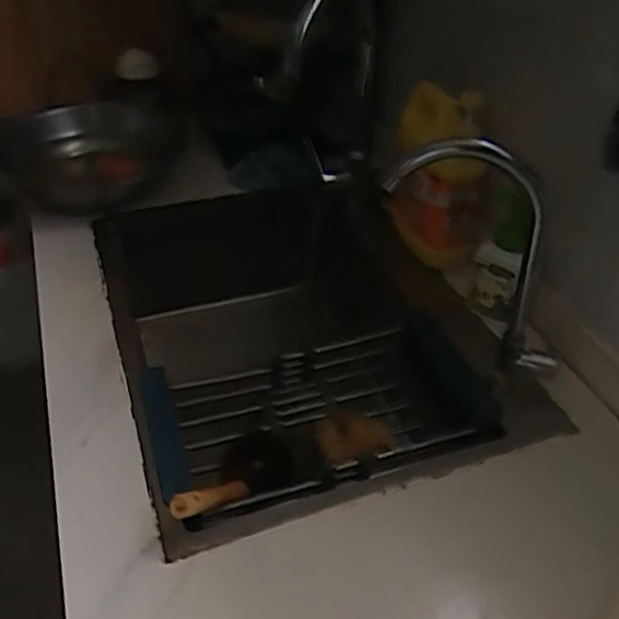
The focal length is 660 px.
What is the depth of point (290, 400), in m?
0.714
